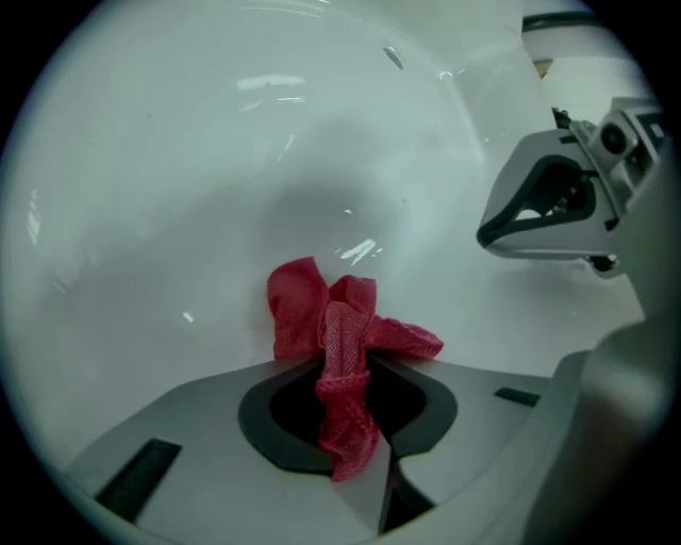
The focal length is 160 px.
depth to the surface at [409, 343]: 8.7 cm
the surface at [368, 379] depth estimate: 7.8 cm
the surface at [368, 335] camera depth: 9.0 cm
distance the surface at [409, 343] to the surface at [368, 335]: 2.5 cm
